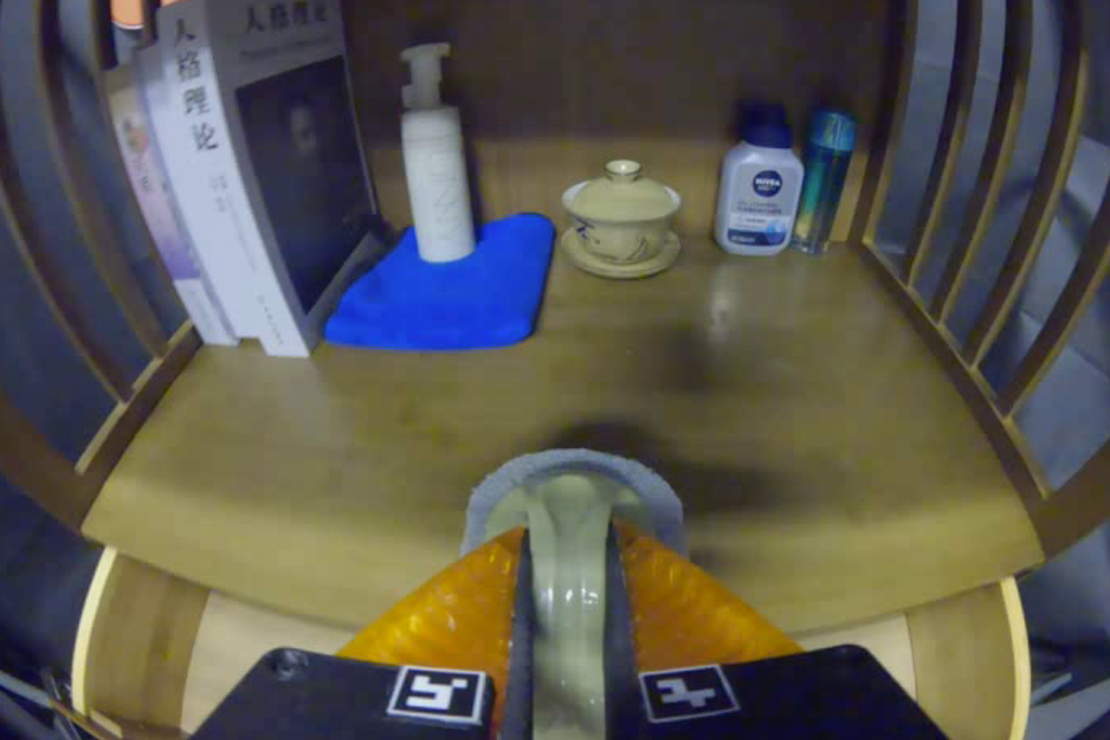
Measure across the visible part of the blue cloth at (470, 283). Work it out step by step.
Physical span ~ 13.4 cm
Edges: (340, 298), (545, 276)
Apparent span = sqrt((545 - 340)**2 + (298 - 276)**2) = 206 px
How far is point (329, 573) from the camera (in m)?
0.176
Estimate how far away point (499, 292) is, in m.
0.317
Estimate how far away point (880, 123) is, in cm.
32.1
